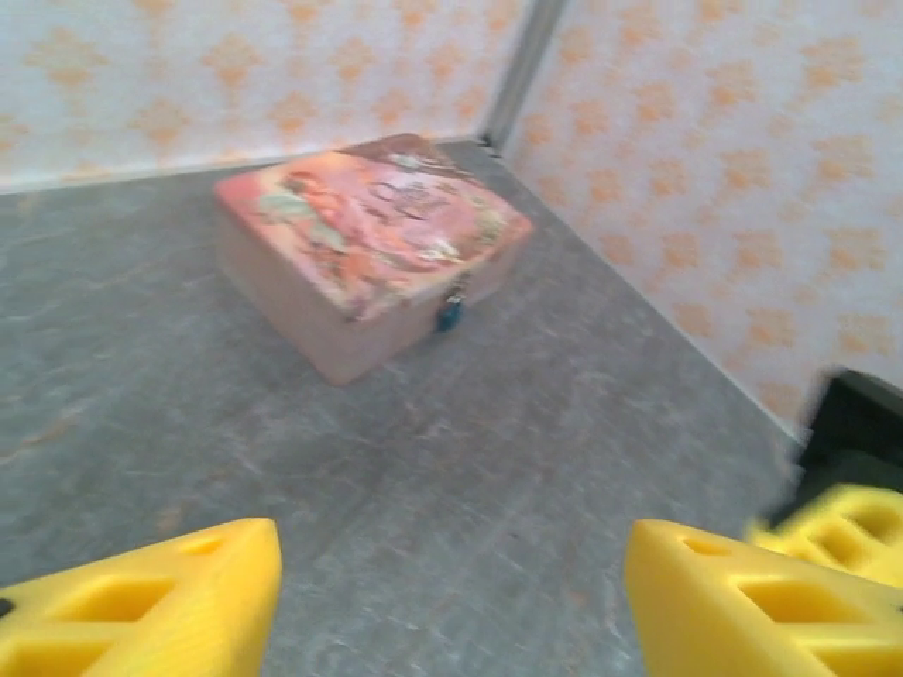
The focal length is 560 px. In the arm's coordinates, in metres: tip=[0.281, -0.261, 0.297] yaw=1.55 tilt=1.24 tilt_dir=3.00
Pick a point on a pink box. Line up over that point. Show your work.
Pink box: at (370, 227)
Spot straight below the gripper: below the image
Error right in the image ≈ -0.006 m
Error up in the image ≈ 0.352 m
Image right, in the arm's axes = (cos(yaw), sin(yaw)) = (cos(1.55), sin(1.55)) = (0.021, 1.000)
Image up, in the arm's axes = (-sin(yaw), cos(yaw)) = (-1.000, 0.021)
Move = error right · image right + error up · image up = -0.006 · (0.021, 1.000) + 0.352 · (-1.000, 0.021) = (-0.352, 0.001) m
Target = tip + move = (0.281, -0.261) + (-0.352, 0.001) = (-0.071, -0.260) m
Distance to move = √((-0.352)² + 0.001²) = 0.352 m
Lined up before moving (within 0.02 m)? 0.352 ≥ 0.02, so no
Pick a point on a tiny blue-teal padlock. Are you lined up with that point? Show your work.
Tiny blue-teal padlock: at (449, 315)
Spot straight below the gripper: below the image
Error right in the image ≈ 0.081 m
Error up in the image ≈ 0.326 m
Image right, in the arm's axes = (cos(yaw), sin(yaw)) = (cos(1.55), sin(1.55)) = (0.021, 1.000)
Image up, in the arm's axes = (-sin(yaw), cos(yaw)) = (-1.000, 0.021)
Move = error right · image right + error up · image up = 0.081 · (0.021, 1.000) + 0.326 · (-1.000, 0.021) = (-0.324, 0.088) m
Target = tip + move = (0.281, -0.261) + (-0.324, 0.088) = (-0.043, -0.173) m
Distance to move = √((-0.324)² + 0.088²) = 0.336 m
Lined up (within 0.02 m)? 0.336 ≥ 0.02, so no
